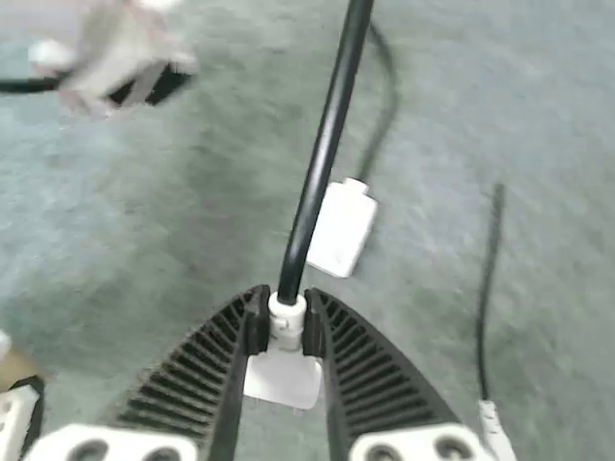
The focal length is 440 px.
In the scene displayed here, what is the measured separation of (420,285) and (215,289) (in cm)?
12.4

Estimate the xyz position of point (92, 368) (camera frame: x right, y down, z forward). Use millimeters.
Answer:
(-123, 79, 253)

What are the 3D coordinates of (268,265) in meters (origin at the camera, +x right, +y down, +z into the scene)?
(-0.024, 0.021, 0.270)

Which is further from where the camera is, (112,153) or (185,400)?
(112,153)

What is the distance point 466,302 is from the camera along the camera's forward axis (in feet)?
0.876

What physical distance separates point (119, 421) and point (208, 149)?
8.98 inches

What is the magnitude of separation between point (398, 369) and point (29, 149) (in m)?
0.284

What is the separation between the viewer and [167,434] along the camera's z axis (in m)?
0.076

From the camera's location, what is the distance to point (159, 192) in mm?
279

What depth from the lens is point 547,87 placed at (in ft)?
1.009

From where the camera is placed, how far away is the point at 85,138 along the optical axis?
11.25 inches

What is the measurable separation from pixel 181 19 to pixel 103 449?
31.0 cm

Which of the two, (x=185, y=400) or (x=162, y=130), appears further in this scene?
(x=162, y=130)

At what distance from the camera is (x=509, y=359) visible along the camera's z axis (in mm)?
259

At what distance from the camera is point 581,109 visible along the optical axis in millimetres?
301

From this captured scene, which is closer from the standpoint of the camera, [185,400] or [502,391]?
[185,400]

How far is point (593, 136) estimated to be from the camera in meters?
0.295
